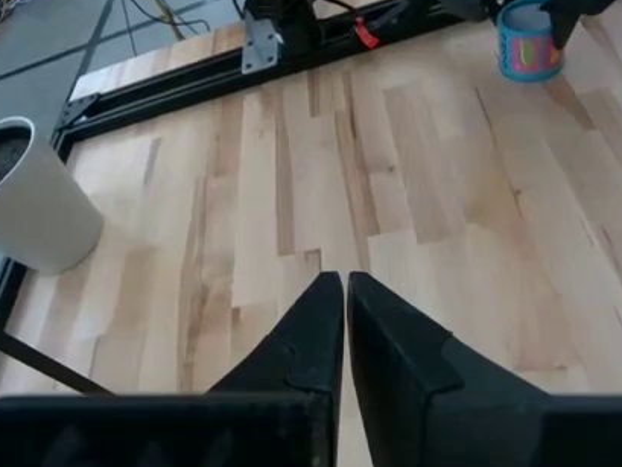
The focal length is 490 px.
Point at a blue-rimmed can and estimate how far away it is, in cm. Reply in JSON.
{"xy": [529, 57], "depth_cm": 48.4}
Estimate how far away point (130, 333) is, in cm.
47.5
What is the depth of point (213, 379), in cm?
41.7
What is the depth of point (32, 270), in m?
0.562
